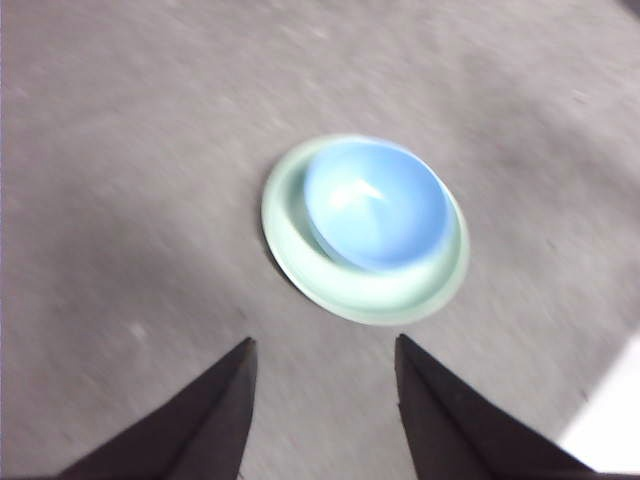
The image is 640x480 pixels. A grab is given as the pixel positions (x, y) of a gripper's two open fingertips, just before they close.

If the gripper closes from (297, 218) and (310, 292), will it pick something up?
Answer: No

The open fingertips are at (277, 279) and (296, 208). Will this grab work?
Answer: No

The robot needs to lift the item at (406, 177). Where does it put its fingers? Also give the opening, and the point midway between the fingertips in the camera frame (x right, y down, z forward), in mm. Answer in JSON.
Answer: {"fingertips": [[370, 225], [383, 295]], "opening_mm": 72, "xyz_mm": [46, 17, 428]}

